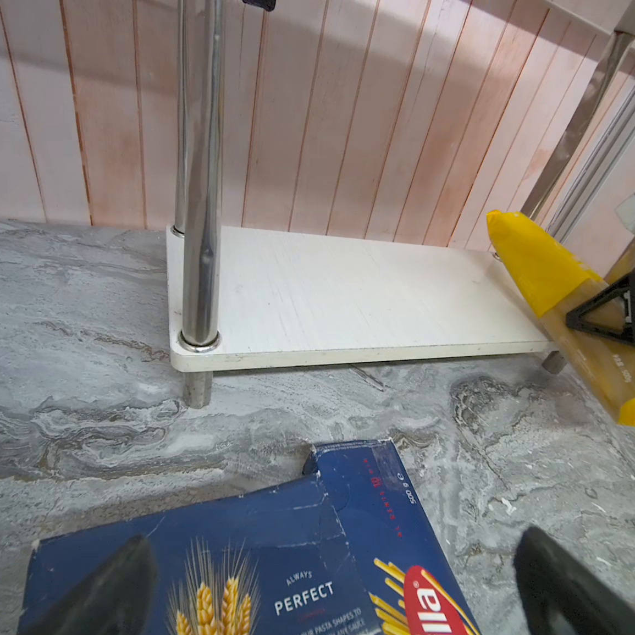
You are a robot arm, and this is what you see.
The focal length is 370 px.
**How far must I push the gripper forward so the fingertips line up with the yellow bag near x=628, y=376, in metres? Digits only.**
0.231

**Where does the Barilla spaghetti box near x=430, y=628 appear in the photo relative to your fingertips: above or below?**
below

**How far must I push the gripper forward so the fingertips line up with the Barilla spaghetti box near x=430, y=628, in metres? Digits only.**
0.047

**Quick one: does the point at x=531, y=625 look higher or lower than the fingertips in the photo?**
lower

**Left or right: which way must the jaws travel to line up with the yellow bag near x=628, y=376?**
right

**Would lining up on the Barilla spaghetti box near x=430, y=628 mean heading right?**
yes

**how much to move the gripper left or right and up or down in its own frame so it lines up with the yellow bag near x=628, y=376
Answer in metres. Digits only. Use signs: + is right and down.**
[0.275, 0.098]

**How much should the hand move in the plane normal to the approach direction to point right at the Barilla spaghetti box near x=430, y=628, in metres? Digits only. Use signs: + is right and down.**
[0.051, 0.129]

